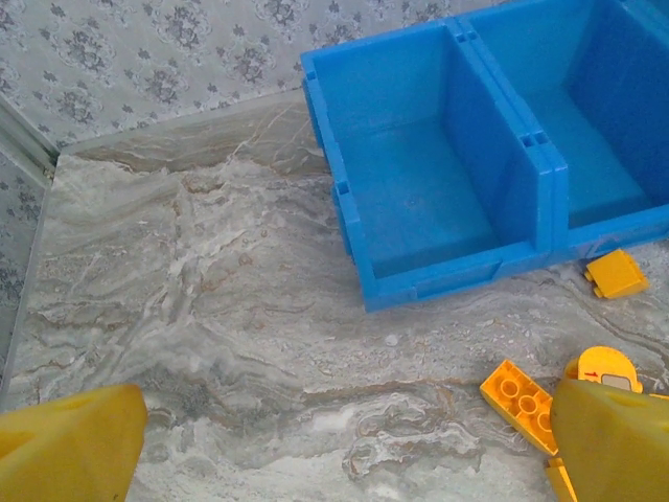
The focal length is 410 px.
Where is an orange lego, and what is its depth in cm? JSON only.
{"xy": [509, 391], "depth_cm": 31.2}
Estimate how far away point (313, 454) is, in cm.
31.9
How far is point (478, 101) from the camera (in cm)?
35.8
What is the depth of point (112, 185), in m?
0.49
